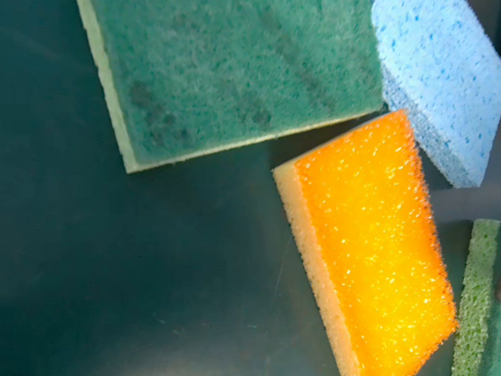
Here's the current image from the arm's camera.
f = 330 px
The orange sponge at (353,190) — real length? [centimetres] 10.6
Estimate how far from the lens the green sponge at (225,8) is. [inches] 4.1
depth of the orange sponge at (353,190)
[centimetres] 13.4
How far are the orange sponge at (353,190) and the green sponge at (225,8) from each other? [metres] 0.078
